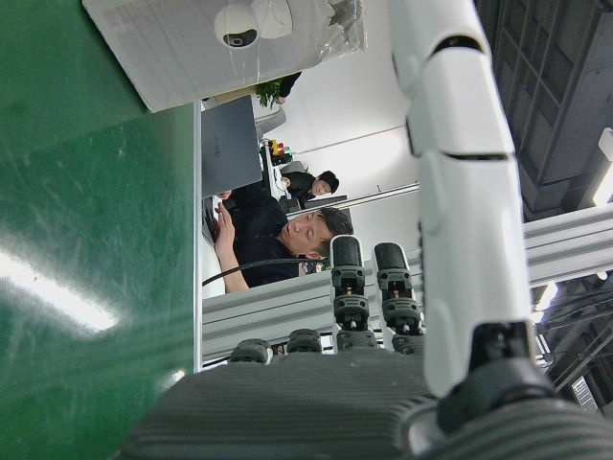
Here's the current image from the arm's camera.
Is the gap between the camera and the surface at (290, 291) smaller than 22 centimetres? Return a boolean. False
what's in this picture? a sideways view from a robot's wrist shows its dark fingers and a white arm-like part by a green tabletop, with a white box on it and people sitting in the background.
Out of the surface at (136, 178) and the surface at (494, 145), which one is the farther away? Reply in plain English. The surface at (136, 178) is further.
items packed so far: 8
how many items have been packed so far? 8 items
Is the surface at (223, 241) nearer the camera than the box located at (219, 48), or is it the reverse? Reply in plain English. The box located at (219, 48), I think.
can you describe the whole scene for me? the view is turned sideways, with a shiny green work surface on the left and a white box with a picture on it near the top. dark robot fingers and a segmented white part fill the lower and right side. behind them, people in dark clothes are sitting in an indoor workspace, with a laptop-like screen and metal framing around.
